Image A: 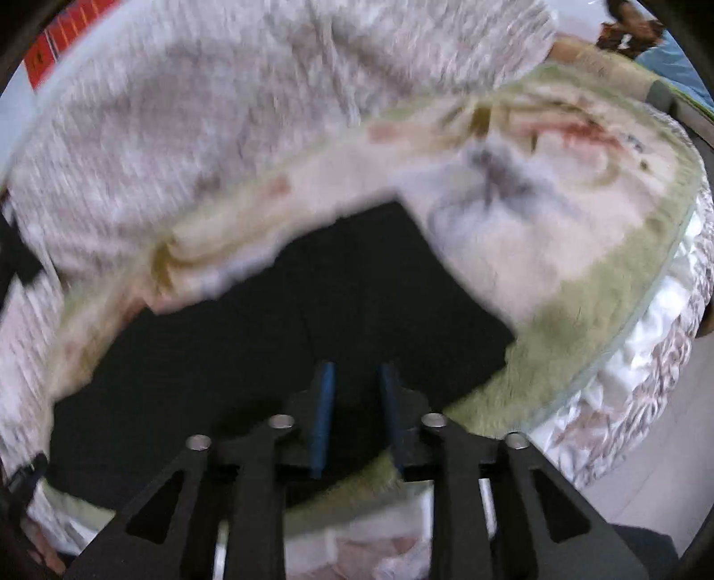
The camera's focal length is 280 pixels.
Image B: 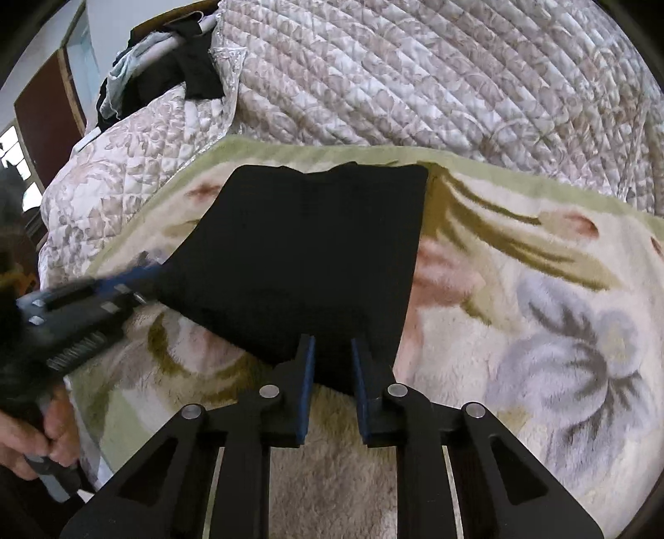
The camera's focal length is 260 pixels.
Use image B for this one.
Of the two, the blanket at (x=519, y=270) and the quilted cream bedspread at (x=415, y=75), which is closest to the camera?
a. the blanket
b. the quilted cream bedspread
a.
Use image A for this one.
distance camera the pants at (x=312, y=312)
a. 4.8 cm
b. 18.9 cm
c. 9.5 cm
b.
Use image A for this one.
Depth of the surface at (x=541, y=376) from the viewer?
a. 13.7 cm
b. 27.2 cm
a.
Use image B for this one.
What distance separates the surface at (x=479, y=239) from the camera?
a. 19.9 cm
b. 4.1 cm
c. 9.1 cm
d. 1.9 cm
a.
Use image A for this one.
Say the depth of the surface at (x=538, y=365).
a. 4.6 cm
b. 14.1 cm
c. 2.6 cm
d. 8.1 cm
b.
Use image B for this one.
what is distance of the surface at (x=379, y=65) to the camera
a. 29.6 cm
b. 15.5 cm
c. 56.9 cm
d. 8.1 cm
a.
